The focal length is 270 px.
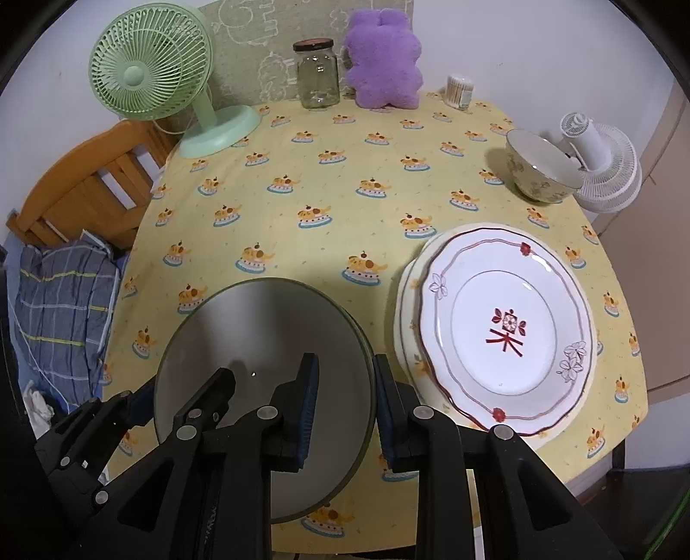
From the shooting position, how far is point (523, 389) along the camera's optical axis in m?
0.17

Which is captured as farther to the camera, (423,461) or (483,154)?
(483,154)

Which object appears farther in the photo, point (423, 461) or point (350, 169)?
point (350, 169)

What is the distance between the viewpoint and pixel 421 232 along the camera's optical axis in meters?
0.27

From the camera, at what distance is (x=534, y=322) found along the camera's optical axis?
197 mm

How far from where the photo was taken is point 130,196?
0.55 meters

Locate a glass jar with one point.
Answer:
[316, 74]

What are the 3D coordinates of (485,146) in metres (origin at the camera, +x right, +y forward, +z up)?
(0.238, 0.347, 0.249)

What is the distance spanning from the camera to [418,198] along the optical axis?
29.5 cm

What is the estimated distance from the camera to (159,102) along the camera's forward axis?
234 mm

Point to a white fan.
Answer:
(604, 172)

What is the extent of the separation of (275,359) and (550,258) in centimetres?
25.4

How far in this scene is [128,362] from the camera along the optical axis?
0.23 meters

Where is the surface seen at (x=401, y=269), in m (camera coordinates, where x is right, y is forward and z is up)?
(0.057, 0.255, 0.025)

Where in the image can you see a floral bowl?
[542, 172]

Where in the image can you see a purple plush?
(383, 60)

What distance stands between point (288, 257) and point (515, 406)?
0.25 m

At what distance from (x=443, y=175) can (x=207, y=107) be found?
42.2cm

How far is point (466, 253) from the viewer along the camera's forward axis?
0.675ft

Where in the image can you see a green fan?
(171, 86)

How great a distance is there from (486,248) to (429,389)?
0.13 metres

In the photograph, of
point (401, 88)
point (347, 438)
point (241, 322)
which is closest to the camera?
point (347, 438)

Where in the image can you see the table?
(302, 180)
